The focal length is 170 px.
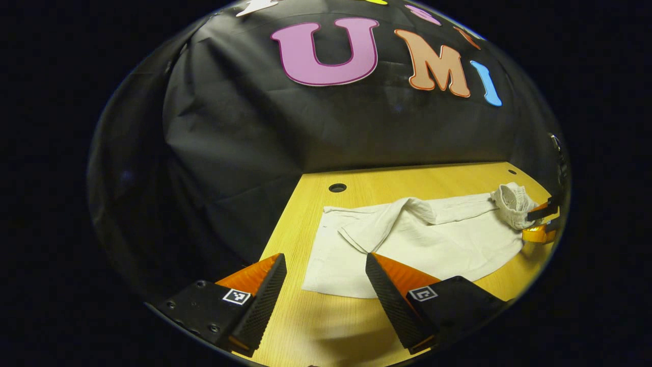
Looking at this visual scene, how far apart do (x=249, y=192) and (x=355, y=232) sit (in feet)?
1.266

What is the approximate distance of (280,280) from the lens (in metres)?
0.113

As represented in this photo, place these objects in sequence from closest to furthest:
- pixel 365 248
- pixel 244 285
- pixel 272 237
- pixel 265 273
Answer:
pixel 244 285 → pixel 265 273 → pixel 365 248 → pixel 272 237

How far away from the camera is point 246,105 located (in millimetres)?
384

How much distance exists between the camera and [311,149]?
0.507 metres

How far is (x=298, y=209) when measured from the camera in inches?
15.69

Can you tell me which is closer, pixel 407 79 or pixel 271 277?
pixel 271 277

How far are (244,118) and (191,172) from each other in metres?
0.258

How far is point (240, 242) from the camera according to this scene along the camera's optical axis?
540 mm

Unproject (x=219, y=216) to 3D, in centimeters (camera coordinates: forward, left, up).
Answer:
(46.8, 36.2, -11.5)

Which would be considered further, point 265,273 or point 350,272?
point 350,272

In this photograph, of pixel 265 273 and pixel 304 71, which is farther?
pixel 304 71

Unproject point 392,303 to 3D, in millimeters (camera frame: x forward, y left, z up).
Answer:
(69, -41, -82)

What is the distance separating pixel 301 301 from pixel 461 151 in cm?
73.3

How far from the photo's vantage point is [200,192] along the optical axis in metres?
0.414

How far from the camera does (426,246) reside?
7.80 inches

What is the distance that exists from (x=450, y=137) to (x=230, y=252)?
98.7 centimetres

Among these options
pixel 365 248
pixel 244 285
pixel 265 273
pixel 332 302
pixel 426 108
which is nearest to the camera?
pixel 244 285

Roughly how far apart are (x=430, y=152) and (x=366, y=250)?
48.8 cm

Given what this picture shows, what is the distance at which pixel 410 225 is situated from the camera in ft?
0.822

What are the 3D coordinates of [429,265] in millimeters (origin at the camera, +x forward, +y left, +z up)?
(166, -144, -122)

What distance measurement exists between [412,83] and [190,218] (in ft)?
2.770

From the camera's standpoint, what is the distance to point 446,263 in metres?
0.157
